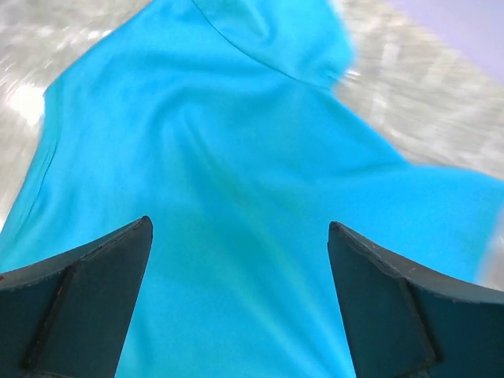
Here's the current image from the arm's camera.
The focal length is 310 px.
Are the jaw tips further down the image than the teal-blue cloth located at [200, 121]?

Yes.

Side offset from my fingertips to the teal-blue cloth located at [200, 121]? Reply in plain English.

To be in line with the teal-blue cloth, the fingertips should slide 1.7 inches to the left.

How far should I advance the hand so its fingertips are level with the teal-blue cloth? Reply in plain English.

Along the gripper's pointing direction, the teal-blue cloth lies ahead of the fingertips by 5.9 inches.

